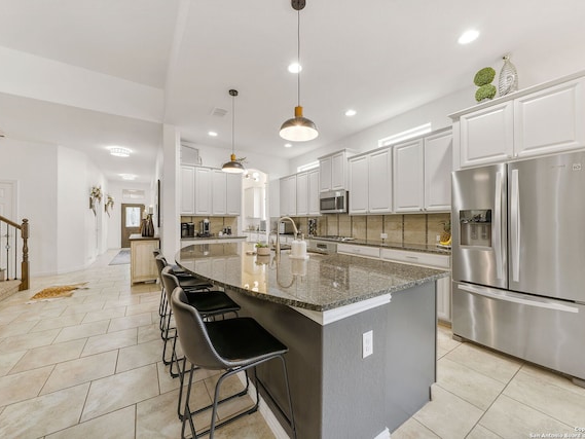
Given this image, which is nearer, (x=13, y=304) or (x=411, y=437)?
(x=411, y=437)

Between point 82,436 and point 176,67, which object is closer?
point 82,436

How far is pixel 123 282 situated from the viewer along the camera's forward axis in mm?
4931

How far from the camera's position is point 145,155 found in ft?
20.4

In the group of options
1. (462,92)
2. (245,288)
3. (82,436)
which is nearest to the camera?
(245,288)

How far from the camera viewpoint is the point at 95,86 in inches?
142

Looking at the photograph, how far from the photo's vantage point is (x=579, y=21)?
2.13m

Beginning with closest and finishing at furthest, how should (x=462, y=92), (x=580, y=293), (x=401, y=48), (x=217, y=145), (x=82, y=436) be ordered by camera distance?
(x=82, y=436)
(x=580, y=293)
(x=401, y=48)
(x=462, y=92)
(x=217, y=145)

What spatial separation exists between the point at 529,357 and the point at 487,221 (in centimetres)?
116

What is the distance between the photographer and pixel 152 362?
7.03ft

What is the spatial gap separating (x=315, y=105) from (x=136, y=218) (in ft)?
34.9

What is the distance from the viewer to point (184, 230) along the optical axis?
16.7ft

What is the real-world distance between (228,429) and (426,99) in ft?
13.6

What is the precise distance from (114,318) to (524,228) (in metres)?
4.46

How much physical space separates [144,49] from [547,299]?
4.86m

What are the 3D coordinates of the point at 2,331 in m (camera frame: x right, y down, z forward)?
(-3.17, 1.22, 2.66)

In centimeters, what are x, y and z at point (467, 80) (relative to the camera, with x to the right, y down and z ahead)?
(208, -166, 300)

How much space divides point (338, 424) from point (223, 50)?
3.01 meters

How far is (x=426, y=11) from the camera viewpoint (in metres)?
2.02

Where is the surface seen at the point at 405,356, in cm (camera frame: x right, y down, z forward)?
(68, 83, 151)

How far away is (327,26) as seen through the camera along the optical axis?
214 cm

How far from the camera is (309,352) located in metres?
1.16

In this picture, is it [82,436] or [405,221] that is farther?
[405,221]
